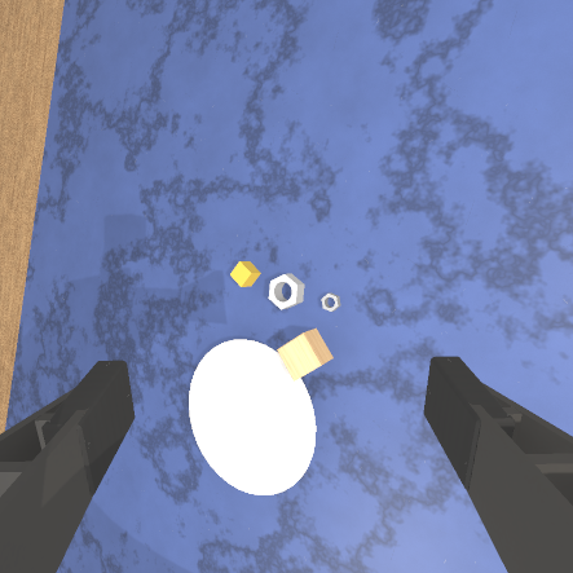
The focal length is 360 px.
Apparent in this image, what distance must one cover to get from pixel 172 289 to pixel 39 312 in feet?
1.006

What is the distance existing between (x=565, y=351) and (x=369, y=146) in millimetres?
234

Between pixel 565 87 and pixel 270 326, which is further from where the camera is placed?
pixel 270 326

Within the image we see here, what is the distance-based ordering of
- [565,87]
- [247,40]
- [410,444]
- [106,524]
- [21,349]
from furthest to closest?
[21,349] → [106,524] → [247,40] → [410,444] → [565,87]

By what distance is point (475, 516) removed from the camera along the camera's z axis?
31.6 cm

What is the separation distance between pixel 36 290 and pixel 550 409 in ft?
2.329

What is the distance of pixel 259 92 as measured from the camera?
396 millimetres

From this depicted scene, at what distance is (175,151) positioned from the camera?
45.7 cm

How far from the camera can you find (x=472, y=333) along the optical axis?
0.309 m

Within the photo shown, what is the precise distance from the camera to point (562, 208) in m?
0.276

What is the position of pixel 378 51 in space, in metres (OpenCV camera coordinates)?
(0.088, -0.227, 0.333)

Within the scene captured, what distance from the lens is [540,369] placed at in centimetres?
28.9

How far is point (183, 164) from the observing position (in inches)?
17.77

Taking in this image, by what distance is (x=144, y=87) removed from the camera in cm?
48.0

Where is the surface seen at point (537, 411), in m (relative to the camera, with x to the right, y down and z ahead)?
(0.195, 0.097, 0.292)

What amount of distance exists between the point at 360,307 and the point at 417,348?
6.2 centimetres

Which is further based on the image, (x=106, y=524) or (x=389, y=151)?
(x=106, y=524)
